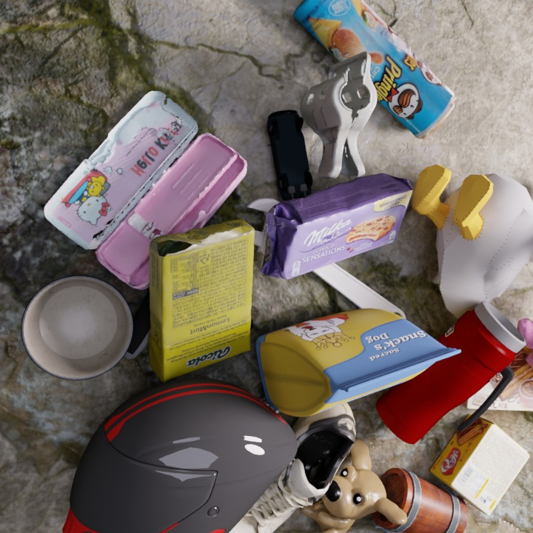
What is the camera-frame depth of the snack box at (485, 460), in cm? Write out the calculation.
Opposite edges: (503, 430), (458, 494)
Real span across the line of sight ≈ 11.0 cm
Span in pixels = √((503 - 458)² + (494 - 430)²) = 78 px
Focal length ≈ 680 px
Depth = focal length · real span / span in pixels = 680 · 11.0 / 78 = 95.9 cm
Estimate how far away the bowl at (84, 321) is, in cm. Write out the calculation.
Opposite edges: (21, 327), (133, 327)
Real span across the line of sight ≈ 12.6 cm
Span in pixels = 133 - 21 = 112 px
Depth = focal length · real span / span in pixels = 680 · 12.6 / 112 = 76.5 cm
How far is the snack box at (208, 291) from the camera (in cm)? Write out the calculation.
Opposite edges: (198, 228), (197, 369)
Real span across the line of sight ≈ 16.0 cm
Span in pixels = √((198 - 197)² + (369 - 228)²) = 141 px
Depth = focal length · real span / span in pixels = 680 · 16.0 / 141 = 77.2 cm
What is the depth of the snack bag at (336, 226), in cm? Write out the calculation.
Opposite edges: (264, 246), (409, 202)
Real span across the line of sight ≈ 18.6 cm
Span in pixels = √((409 - 264)² + (246 - 202)²) = 152 px
Depth = focal length · real span / span in pixels = 680 · 18.6 / 152 = 83.2 cm
